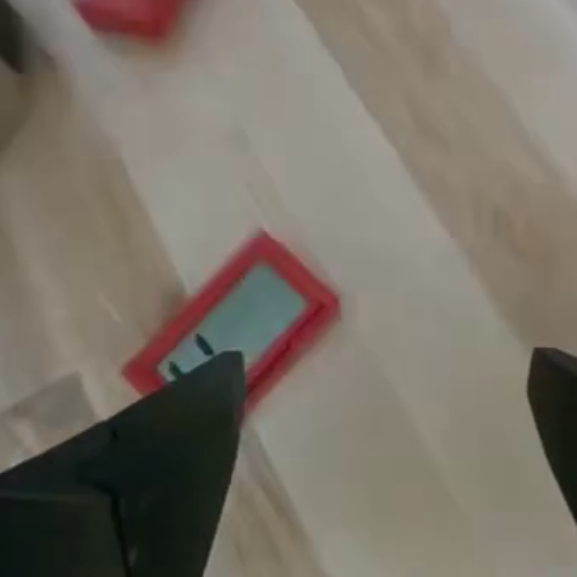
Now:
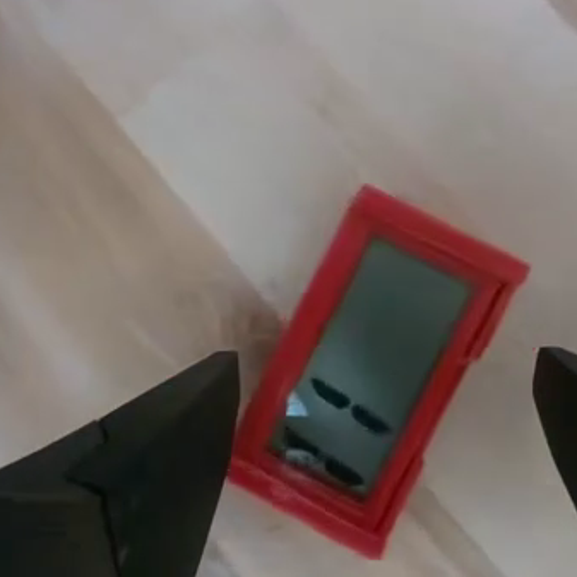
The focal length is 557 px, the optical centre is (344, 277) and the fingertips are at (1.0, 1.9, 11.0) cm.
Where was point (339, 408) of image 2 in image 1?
[206, 355]
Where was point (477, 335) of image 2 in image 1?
[301, 326]
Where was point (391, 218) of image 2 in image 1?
[269, 250]
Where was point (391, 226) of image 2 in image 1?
[269, 256]
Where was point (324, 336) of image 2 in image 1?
[211, 311]
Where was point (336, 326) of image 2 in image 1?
[219, 304]
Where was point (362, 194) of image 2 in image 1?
[256, 234]
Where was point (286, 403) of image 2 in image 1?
[176, 345]
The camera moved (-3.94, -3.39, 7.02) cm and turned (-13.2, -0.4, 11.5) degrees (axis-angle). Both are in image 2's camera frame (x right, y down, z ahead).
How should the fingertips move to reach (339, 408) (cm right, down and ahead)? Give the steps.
Same point in image 1: (206, 355)
Lens distortion: small
Without the rotation = (206, 355) rotated by (13.2, 0.4, -11.5) degrees = (217, 252)
Parallax in y = 252 - 408 = -156 px
Pixels from centre = 252 - 277 = -25 px
Depth = (focal length · move down - pixels from centre · move ahead) / parallax = (557 · (-3.39) - (-25) · 7.02) / (-156) = (-1888.23 - (-175.5)) / (-156) = -1712.73 / (-156) = 11.0 cm
Right of the camera = (x - centre x) · depth / focal length = (339 - 344) · 11.0 / 557 = -0.1 cm
Down from the camera = (y - centre y) · depth / focal length = (408 - 277) · 11.0 / 557 = 2.6 cm
Offset = (right, down, depth) - fingertips = (-0.1, 2.6, 11.0) - (1.0, 1.9, 11.0) = (-1.1, 0.7, 0.0) cm
Between the fingers? yes
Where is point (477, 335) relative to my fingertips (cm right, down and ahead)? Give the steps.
Same point in image 1: (301, 326)
Lens distortion: small
Without the rotation = (301, 326) rotated by (13.2, 0.4, -11.5) degrees = (302, 205)
Parallax in x = 302 - 477 = -175 px
Pixels from centre = 302 - 344 = -42 px
Depth = (focal length · move right - pixels from centre · move ahead) / parallax = (557 · (-3.94) - (-42) · 7.02) / (-175) = (-2194.58 - (-294.84)) / (-175) = -1899.74 / (-175) = 10.9 cm
Right of the camera = (x - centre x) · depth / focal length = (477 - 344) · 10.9 / 557 = 2.6 cm
Down from the camera = (y - centre y) · depth / focal length = (335 - 277) · 10.9 / 557 = 1.1 cm
Offset = (right, down, depth) - fingertips = (2.6, 1.1, 10.9) - (1.0, 1.9, 11.0) = (1.6, -0.8, -0.1) cm
Between the fingers? yes
